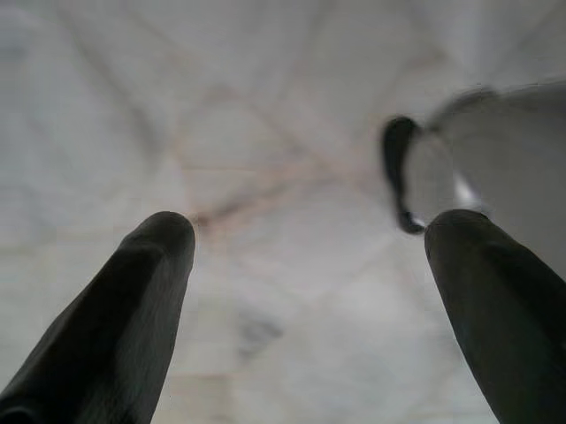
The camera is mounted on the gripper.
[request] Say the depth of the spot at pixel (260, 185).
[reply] That's 57.8 cm.
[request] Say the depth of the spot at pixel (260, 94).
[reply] That's 55.1 cm.
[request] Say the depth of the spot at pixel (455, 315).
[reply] That's 8.6 cm.
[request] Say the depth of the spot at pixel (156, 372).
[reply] That's 7.3 cm.
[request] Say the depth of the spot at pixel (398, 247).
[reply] That's 57.5 cm.
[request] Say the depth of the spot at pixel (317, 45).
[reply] That's 53.2 cm.
